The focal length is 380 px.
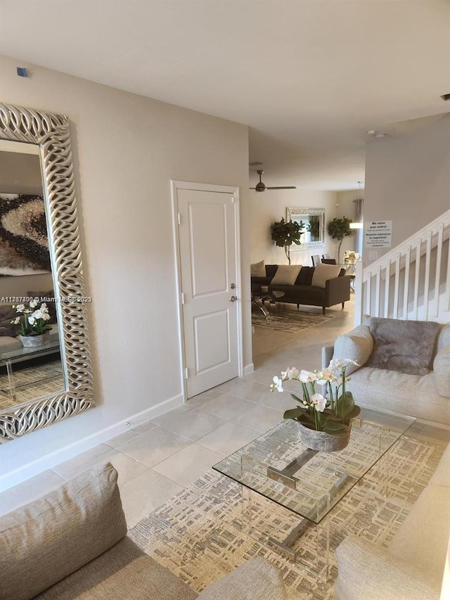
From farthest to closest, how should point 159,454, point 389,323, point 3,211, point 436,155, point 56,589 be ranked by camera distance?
point 436,155
point 389,323
point 159,454
point 3,211
point 56,589

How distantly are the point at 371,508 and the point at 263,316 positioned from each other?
17.2ft

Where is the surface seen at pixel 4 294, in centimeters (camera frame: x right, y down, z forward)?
(-137, -3, 238)

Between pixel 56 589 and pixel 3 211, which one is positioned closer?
pixel 56 589

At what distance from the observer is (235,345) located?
164 inches

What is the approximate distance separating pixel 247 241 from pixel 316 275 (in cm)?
372

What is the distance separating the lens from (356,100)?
321cm

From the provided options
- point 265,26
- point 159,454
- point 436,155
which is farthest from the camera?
point 436,155

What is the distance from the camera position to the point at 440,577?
113cm

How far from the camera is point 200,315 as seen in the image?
147 inches

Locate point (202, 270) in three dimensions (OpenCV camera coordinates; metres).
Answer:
(-0.22, -0.28, 3.70)

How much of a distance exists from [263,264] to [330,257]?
12.8 ft

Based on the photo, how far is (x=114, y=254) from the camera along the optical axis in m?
2.94

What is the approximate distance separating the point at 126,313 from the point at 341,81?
237 cm

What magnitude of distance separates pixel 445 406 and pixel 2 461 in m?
2.98

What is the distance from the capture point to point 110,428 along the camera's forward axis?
305cm

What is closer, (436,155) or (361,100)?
(361,100)

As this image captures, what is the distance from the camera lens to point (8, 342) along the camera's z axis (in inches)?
97.1

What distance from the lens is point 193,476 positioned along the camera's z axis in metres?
2.54

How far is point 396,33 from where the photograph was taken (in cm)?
215

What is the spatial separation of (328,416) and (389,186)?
385cm

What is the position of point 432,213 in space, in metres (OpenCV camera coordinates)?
(2.50, -1.04, 4.63)

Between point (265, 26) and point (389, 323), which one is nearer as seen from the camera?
point (265, 26)
